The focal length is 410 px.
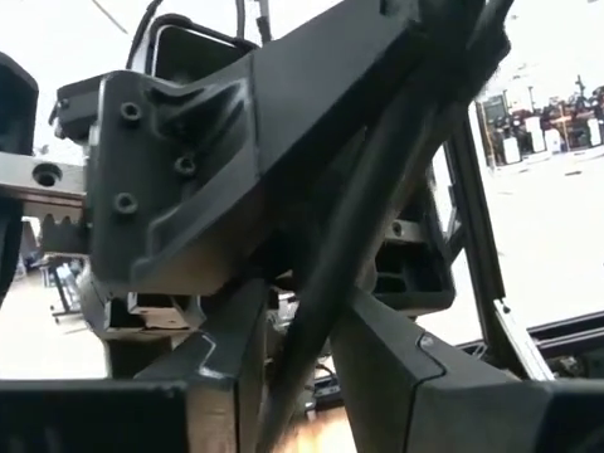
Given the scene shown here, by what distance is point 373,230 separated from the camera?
0.084 metres

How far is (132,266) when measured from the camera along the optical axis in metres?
0.099

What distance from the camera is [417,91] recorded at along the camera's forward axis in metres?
0.080

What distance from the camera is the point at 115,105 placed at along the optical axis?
102mm

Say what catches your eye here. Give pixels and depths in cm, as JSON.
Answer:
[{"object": "dark pen", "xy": [366, 215], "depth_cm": 8.3}]

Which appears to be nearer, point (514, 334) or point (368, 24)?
point (368, 24)

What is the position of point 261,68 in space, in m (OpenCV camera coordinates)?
(-0.010, -0.038, 0.097)

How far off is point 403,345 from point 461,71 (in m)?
0.052

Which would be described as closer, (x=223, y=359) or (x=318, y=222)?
(x=223, y=359)

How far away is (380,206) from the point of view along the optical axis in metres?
0.083

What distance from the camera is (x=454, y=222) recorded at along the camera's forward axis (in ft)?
2.088

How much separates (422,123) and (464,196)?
574mm

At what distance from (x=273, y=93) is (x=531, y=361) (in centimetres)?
63.5

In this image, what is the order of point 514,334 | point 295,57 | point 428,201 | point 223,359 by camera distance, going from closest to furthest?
point 223,359 → point 295,57 → point 428,201 → point 514,334

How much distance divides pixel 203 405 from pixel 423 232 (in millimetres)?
106

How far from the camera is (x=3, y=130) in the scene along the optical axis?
11.7 centimetres

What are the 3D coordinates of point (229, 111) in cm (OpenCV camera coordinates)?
(-1.9, -2.9, 10.3)

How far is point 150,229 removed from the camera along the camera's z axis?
0.336 ft
